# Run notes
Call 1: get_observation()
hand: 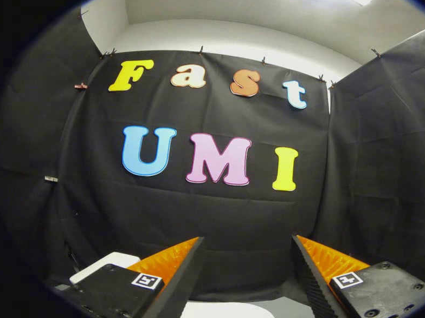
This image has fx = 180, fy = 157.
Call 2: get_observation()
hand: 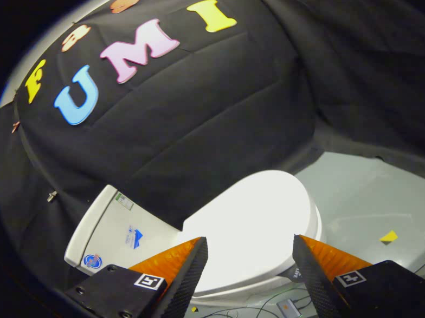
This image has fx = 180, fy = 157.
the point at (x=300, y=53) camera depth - 68.7 centimeters
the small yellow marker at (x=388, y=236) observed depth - 33.9 centimeters
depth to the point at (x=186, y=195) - 102.0 centimeters
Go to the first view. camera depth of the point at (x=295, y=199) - 98.3 centimeters
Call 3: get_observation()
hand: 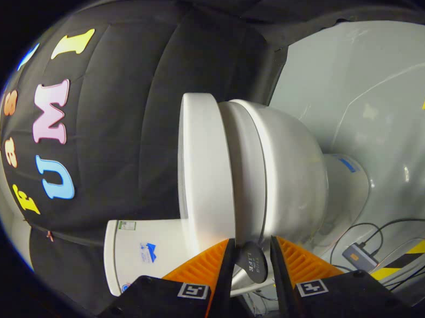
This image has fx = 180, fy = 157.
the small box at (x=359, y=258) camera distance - 24.4 centimeters
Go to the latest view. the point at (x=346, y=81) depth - 38.0 centimeters
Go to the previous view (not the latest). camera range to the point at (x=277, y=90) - 81.5 centimeters
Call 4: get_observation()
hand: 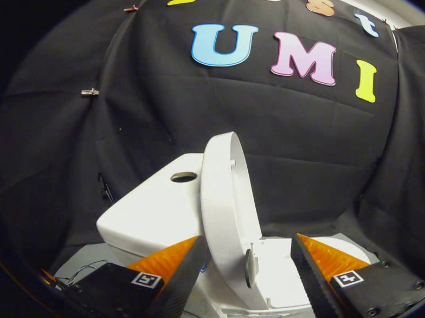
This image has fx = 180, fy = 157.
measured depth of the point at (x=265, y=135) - 80.8 centimeters
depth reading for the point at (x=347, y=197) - 91.8 centimeters
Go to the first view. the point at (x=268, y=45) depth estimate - 141.7 centimeters
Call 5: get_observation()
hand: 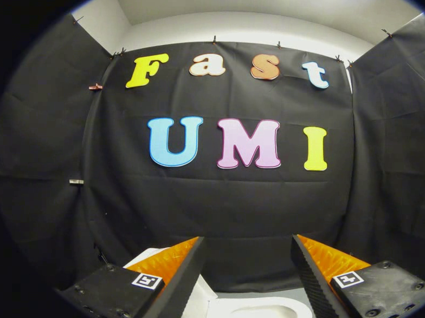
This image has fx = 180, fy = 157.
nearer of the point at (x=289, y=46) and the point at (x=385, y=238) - the point at (x=385, y=238)
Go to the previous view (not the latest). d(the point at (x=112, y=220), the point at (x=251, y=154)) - 74.4 centimeters
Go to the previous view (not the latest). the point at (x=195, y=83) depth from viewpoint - 75.8 centimeters
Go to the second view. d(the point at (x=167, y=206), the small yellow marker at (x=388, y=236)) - 114.6 centimeters
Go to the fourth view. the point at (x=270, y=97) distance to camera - 74.4 centimeters
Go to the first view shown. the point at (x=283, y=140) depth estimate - 105.0 centimeters
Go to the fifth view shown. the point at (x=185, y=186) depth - 94.4 centimeters
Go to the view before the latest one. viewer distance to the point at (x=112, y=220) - 18.0 centimeters
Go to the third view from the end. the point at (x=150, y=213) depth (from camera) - 103.2 centimeters
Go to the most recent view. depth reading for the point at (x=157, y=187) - 95.1 centimeters
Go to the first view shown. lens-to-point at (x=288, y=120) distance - 108.6 centimeters
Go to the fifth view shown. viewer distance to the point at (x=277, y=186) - 91.4 centimeters
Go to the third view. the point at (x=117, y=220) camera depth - 50.7 centimeters
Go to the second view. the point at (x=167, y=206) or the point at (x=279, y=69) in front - the point at (x=279, y=69)
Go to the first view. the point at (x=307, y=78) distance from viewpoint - 117.8 centimeters
